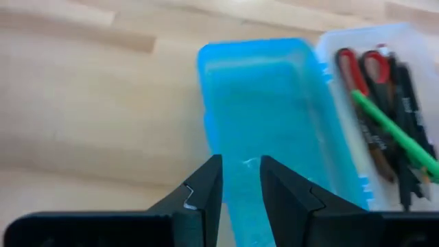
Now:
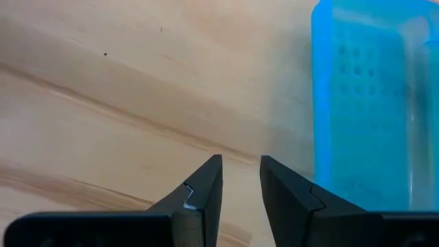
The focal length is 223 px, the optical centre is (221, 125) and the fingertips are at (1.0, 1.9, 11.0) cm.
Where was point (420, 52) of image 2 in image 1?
[308, 73]
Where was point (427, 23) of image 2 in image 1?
[304, 53]
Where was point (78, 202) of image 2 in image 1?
out of view
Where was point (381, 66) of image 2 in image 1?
[277, 91]
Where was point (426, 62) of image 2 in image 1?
[317, 79]
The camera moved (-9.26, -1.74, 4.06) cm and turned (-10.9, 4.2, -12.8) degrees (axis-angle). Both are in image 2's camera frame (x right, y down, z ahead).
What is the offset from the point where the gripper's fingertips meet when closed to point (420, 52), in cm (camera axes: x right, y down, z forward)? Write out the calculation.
Match in image 1: (308, 73)
Lens distortion: small
Corrected for the turn = (308, 73) rotated by (10.9, -4.2, 12.8) degrees = (308, 48)
Disparity in x = 308 - 420 = -112 px
Pixels from centre = 308 - 221 = 87 px
Depth = (focal length * move right - pixels from centre * move ahead) / disparity = (223 * (-9.26) - 87 * 4.06) / (-112) = (-2064.98 - 353.22) / (-112) = -2418.2 / (-112) = 21.6 cm
Right of the camera ≈ 19.5 cm
Down from the camera ≈ -7.2 cm
From the fingertips = (right, down, depth) - fingertips = (19.5, -7.2, 21.6) - (1.0, 1.9, 11.0) = (18.5, -9.1, 10.6) cm
Between the fingers? no
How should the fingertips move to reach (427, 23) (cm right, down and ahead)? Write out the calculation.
Match in image 1: (304, 53)
Lens distortion: small
Corrected for the turn = (304, 53) rotated by (10.9, -4.2, 12.8) degrees = (311, 26)
Disparity in x = 311 - 427 = -116 px
Pixels from centre = 311 - 221 = 90 px
Depth = (focal length * move right - pixels from centre * move ahead) / disparity = (223 * (-9.26) - 90 * 4.06) / (-116) = (-2064.98 - 365.4) / (-116) = -2430.38 / (-116) = 21.0 cm
Right of the camera ≈ 19.7 cm
Down from the camera ≈ -9.7 cm
From the fingertips = (right, down, depth) - fingertips = (19.7, -9.7, 21.0) - (1.0, 1.9, 11.0) = (18.7, -11.6, 10.0) cm
Between the fingers? no
